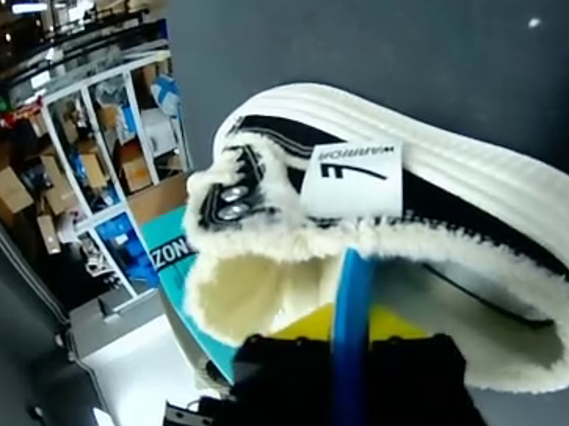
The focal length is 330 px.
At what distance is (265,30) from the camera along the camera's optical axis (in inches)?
8.26

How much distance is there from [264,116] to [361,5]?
82 millimetres

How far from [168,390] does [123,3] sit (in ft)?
15.154

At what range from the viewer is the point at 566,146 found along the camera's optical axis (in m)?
0.080

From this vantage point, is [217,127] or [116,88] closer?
[217,127]

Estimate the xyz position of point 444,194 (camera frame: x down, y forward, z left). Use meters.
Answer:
(-0.006, 0.110, -0.058)

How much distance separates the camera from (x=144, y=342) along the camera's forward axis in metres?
3.441

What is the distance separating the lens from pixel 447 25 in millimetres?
99

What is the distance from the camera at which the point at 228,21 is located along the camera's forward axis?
254 mm

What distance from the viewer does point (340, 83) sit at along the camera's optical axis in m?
0.169

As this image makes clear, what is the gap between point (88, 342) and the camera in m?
3.299

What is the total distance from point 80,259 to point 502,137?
4063 mm

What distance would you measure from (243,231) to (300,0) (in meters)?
0.138

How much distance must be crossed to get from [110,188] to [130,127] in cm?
56.1

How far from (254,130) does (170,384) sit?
3683 millimetres

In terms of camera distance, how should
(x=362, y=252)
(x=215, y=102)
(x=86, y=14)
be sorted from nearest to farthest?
(x=362, y=252) < (x=215, y=102) < (x=86, y=14)

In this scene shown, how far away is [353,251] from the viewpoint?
111 mm

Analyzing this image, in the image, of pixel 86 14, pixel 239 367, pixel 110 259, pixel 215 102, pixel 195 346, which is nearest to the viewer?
pixel 239 367

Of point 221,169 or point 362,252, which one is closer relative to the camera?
point 362,252

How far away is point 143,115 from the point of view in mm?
2413

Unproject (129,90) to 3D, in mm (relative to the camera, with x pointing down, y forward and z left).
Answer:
(-897, 2232, 1245)

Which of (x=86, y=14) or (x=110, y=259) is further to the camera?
(x=86, y=14)

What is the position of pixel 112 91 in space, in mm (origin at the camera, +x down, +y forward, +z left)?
(-873, 2176, 1376)
